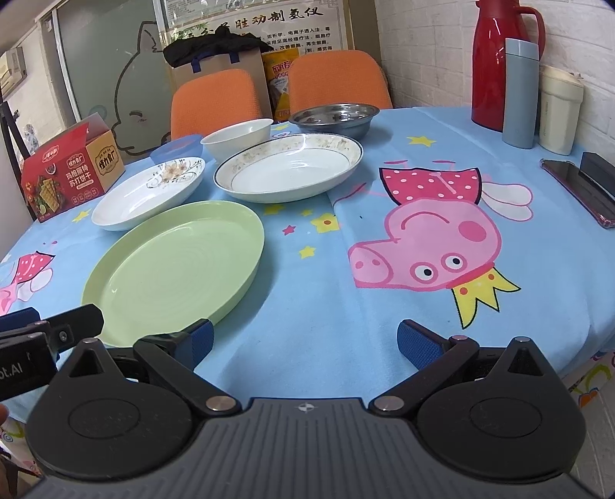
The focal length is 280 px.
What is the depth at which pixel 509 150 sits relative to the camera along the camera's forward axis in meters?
0.35

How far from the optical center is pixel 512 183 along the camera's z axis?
0.894 ft

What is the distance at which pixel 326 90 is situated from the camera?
0.92 metres

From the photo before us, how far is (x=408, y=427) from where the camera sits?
4.8 cm

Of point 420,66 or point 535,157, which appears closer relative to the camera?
point 535,157

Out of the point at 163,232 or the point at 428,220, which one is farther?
the point at 163,232

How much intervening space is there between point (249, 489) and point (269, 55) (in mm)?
1480

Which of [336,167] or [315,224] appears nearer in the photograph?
[315,224]

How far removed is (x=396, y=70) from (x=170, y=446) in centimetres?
141.2

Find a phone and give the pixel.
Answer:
(577, 189)

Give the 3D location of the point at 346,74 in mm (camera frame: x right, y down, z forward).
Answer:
(144, -641, 901)

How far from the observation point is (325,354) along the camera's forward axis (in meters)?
0.16

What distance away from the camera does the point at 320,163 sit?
0.36 meters

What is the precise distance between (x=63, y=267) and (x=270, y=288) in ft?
1.01

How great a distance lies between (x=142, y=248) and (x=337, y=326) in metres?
0.23

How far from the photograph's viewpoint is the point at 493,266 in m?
0.19

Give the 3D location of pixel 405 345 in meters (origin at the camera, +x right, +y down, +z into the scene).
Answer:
(0.046, 0.045, 0.125)

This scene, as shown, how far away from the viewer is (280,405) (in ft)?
0.18
